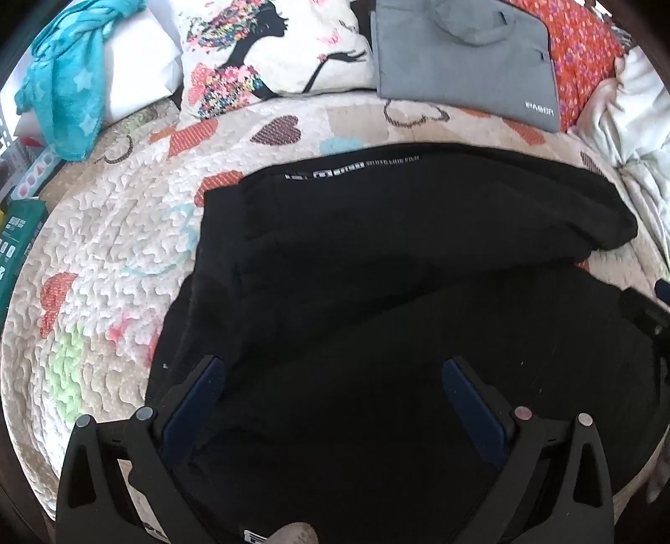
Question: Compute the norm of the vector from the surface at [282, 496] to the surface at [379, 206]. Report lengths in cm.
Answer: 19.6

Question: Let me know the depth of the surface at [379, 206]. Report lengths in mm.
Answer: 187

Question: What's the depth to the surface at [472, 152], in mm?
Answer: 208

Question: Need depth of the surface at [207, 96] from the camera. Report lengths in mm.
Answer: 311

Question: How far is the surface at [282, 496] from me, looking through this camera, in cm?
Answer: 8.9

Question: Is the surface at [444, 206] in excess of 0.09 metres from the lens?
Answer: yes

